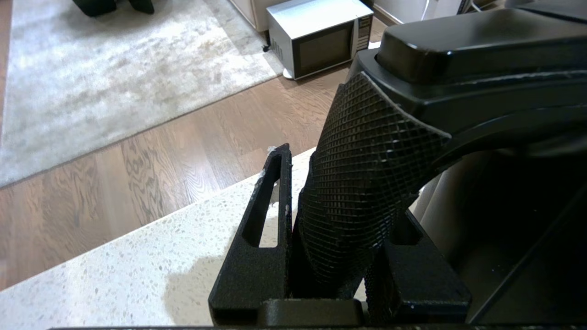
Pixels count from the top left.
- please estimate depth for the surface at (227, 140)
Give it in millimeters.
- Approximately 1538 millimeters.
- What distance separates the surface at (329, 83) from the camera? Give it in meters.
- Approximately 1.698 meters.
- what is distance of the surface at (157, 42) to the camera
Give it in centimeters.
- Approximately 207.3 centimeters.
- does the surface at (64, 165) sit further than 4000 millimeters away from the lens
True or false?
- False.
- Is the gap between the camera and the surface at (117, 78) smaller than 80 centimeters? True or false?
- False.
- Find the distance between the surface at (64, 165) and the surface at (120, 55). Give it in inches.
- Approximately 35.5 inches.
